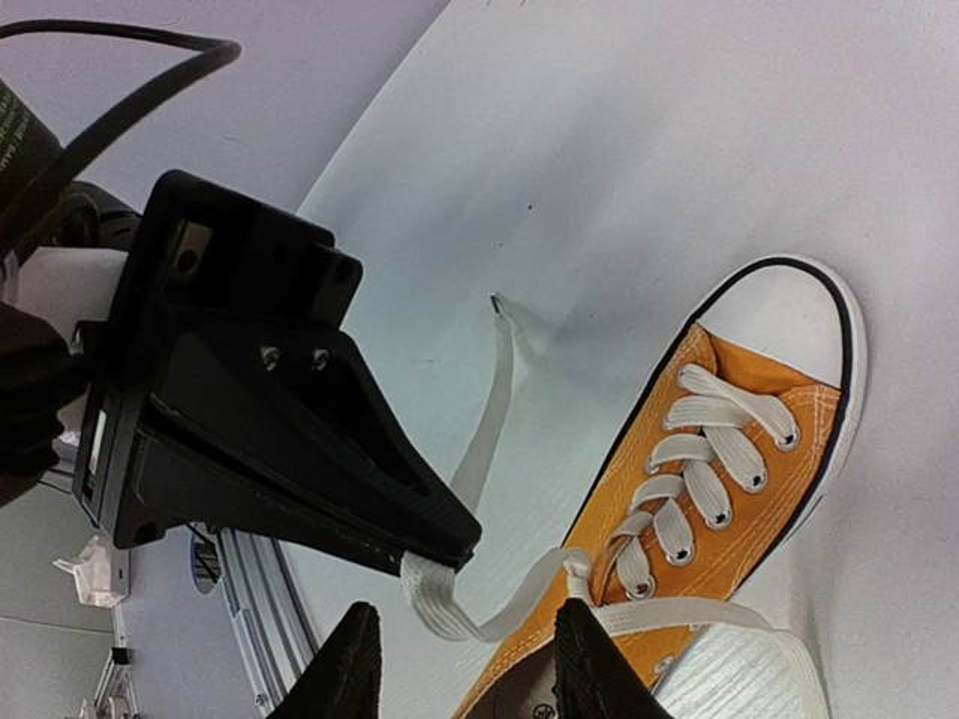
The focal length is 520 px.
For the fingertips to be even with the shoe at (730, 448), the arm must advance 0.059 metres.
Relative to the jaws, the side-to-side position of the shoe at (730, 448) is 0.081 metres right.
